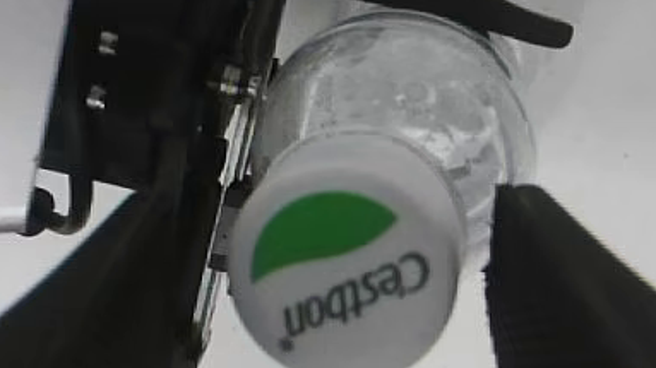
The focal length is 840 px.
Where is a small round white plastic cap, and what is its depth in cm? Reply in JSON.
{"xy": [350, 231], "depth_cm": 10.6}
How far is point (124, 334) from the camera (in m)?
0.096
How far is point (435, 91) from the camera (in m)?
0.173
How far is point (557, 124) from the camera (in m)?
0.273
